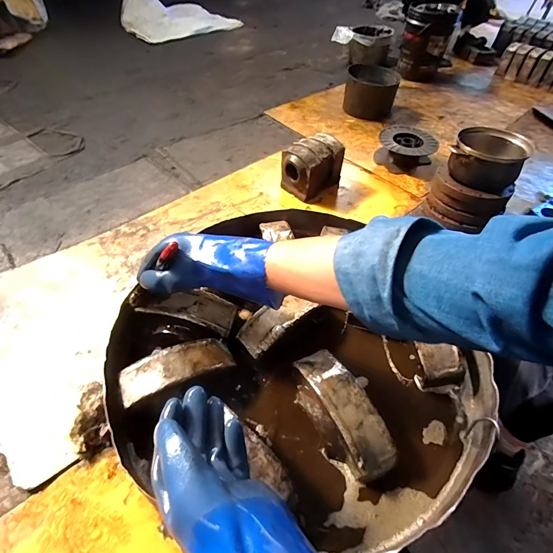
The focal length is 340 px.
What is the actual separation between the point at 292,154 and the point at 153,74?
1364mm

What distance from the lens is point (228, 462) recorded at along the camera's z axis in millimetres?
347

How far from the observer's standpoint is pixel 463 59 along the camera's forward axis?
6.914ft

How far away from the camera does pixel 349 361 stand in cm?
57.8

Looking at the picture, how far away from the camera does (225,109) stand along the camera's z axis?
1842 millimetres

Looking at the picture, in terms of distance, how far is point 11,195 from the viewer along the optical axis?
1.397m

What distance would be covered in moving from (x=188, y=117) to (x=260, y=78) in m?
0.569

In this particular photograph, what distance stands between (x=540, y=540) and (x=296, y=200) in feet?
3.823

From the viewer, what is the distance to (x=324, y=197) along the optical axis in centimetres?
136.7

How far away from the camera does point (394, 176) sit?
56.60 inches

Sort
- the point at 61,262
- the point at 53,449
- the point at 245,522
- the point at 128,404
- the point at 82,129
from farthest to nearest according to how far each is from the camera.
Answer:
the point at 82,129, the point at 61,262, the point at 53,449, the point at 128,404, the point at 245,522

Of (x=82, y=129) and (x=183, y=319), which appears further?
(x=82, y=129)

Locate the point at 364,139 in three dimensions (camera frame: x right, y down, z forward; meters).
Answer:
(0.413, -0.648, 1.616)

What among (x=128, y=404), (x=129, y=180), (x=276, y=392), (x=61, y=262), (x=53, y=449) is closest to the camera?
(x=128, y=404)

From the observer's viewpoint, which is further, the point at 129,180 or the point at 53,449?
the point at 129,180

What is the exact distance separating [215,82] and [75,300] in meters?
1.568

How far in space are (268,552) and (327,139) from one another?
1319mm

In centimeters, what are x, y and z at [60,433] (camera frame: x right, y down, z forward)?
(-51.6, 37.5, 81.9)

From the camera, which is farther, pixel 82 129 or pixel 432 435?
pixel 82 129

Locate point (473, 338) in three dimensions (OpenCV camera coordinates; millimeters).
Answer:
(146, 46, 255)

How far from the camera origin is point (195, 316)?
21.81 inches

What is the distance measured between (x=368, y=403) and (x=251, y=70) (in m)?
2.216

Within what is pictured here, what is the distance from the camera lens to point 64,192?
4.630ft
